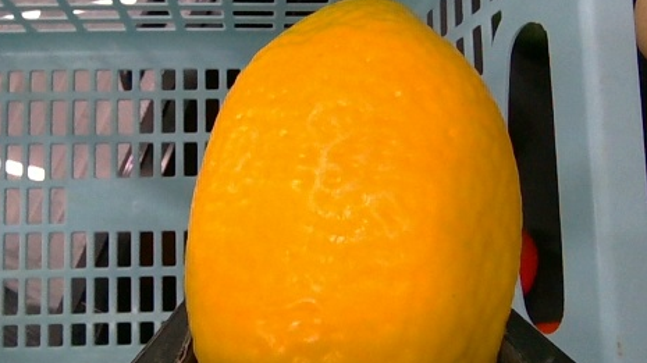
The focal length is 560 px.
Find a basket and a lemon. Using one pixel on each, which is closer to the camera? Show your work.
Basket: at (571, 125), depth ≈ 17.6 cm
Lemon: at (355, 238), depth ≈ 6.9 cm
Depths: 6.9 < 17.6
Answer: lemon
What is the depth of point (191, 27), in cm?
34.3
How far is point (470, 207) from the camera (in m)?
0.073
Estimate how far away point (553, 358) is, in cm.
7.6
